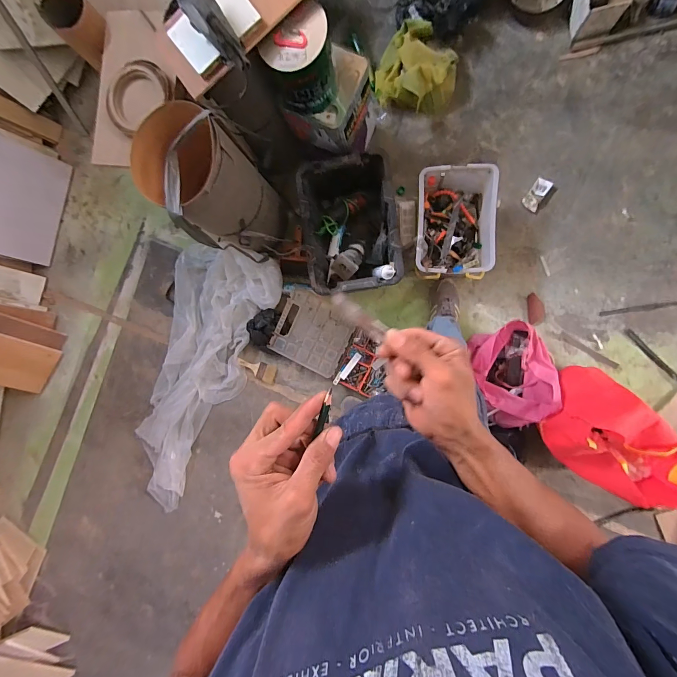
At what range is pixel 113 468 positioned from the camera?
5.043ft

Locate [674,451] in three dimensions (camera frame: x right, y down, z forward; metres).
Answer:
(1.003, 0.337, 0.975)

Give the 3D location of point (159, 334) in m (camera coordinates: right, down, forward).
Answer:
(-0.804, -0.018, 1.464)

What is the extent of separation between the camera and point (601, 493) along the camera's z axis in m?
1.19

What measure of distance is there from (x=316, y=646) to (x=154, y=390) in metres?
1.47

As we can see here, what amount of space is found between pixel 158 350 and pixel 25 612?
1.43m

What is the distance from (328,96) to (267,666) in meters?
1.19

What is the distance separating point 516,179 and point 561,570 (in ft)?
4.41

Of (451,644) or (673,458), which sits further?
(673,458)

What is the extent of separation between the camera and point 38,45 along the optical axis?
1223 millimetres

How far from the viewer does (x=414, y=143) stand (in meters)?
1.25

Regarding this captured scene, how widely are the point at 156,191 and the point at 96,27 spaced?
1.657 feet

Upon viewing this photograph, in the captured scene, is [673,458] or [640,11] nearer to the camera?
[673,458]

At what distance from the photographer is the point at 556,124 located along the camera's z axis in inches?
45.97

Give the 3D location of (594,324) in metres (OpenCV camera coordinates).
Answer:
(0.924, -0.052, 1.176)

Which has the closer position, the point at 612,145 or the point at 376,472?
the point at 376,472

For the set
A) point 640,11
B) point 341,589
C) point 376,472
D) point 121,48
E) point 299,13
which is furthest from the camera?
point 640,11

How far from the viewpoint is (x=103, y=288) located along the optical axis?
4.836 ft

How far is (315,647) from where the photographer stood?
0.702 ft

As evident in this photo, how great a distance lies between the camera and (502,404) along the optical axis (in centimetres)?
110.2

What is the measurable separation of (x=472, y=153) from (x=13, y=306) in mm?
1976

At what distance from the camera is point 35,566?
155.2 cm

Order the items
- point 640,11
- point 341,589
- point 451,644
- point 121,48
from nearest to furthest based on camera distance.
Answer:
point 451,644, point 341,589, point 121,48, point 640,11
